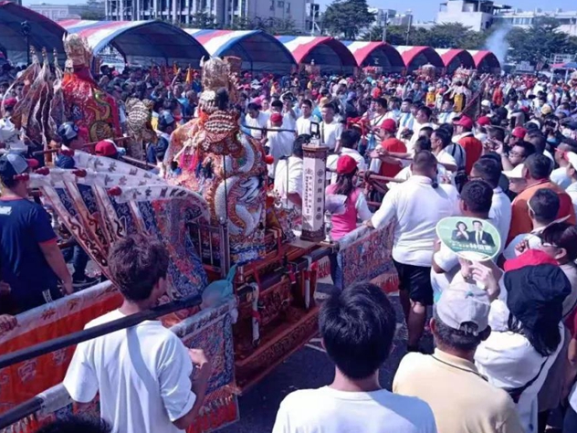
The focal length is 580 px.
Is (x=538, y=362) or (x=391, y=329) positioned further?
(x=538, y=362)

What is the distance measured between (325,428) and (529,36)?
67.0 meters

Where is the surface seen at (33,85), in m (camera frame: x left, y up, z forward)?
(2.42, 1.24, 5.43)

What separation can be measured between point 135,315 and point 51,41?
78.4 feet

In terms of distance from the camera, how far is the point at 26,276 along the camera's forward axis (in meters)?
3.58

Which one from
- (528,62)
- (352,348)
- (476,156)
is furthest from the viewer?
(528,62)

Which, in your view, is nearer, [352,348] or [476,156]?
[352,348]

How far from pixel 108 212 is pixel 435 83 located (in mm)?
25729

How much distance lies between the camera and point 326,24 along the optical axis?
182ft

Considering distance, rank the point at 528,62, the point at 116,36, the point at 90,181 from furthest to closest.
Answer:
the point at 528,62
the point at 116,36
the point at 90,181

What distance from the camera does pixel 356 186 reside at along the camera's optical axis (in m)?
5.27

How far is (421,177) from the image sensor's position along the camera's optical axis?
4406mm

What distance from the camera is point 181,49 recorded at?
81.7ft

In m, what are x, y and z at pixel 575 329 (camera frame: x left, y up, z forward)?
(-1.34, -0.53, 2.71)

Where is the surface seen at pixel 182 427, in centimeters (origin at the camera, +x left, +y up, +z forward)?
(37, -75, 201)

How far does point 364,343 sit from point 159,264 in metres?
0.78

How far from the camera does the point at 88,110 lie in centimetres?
602

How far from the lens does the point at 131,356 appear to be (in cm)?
195

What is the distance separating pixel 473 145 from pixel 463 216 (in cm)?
369

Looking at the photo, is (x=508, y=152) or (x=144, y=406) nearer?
(x=144, y=406)

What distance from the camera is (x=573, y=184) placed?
5.25 metres

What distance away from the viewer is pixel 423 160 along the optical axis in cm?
433

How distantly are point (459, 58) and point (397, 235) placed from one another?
3651 centimetres
